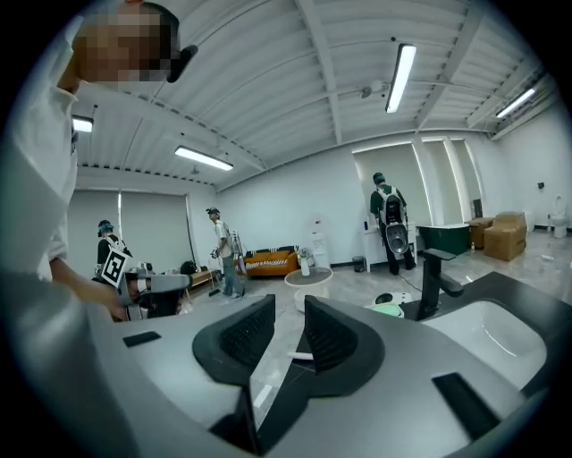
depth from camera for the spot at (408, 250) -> 186 cm
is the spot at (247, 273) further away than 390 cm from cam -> no
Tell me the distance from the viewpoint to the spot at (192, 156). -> 175 cm
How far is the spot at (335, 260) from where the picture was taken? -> 299 cm
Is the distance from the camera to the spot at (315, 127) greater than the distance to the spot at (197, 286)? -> no
